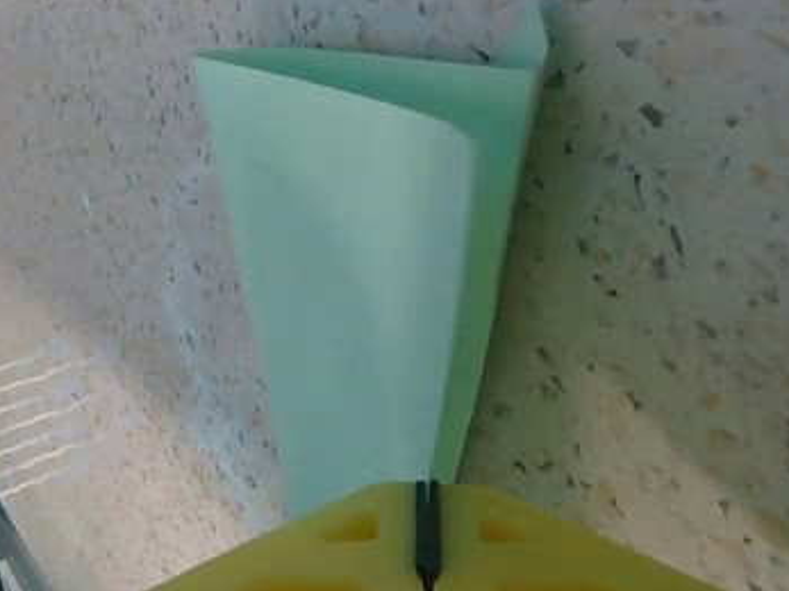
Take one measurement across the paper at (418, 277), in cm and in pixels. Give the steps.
Actual size ≈ 6.3 cm
Edges: (371, 55), (458, 462)
Size in the image = √((458 - 371)² + (462 - 55)²) = 416 px
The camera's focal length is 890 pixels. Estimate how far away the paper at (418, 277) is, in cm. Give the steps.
Depth = focal length × actual size / size in the image = 890 × 6.3 / 416 = 13.5 cm
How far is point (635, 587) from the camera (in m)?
0.07
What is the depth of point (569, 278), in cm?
10.9
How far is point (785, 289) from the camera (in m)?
0.09
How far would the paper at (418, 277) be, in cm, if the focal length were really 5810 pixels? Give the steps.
Depth = focal length × actual size / size in the image = 5810 × 6.3 / 416 = 88.0 cm
